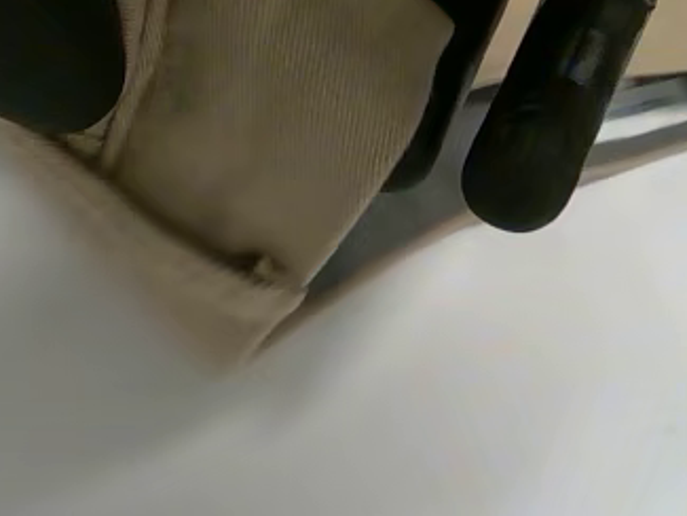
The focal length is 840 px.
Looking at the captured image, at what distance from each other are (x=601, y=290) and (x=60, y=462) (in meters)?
0.17

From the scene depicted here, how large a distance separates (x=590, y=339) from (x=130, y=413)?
0.468 ft

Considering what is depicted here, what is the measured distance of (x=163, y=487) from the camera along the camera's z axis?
0.19m

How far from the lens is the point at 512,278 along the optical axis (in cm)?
25.3

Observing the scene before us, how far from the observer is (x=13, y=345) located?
17.9 cm

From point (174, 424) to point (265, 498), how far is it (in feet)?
0.09

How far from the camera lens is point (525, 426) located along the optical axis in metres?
0.24

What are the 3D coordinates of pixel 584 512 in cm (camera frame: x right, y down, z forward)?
(6.5, 6.9, 23.9)

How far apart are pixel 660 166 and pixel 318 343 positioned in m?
0.15

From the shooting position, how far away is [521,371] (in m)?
0.24

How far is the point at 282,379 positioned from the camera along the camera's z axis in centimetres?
20.7

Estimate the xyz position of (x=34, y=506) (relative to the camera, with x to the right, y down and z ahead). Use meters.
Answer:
(-0.065, 0.052, 0.172)

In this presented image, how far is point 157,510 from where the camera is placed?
18.4 centimetres

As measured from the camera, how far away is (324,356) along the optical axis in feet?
0.70

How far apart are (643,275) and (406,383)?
3.96 inches

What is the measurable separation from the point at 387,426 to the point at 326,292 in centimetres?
3.7

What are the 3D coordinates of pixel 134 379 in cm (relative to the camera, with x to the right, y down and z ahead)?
(-4.8, 2.8, 19.0)

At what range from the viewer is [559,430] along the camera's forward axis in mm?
243
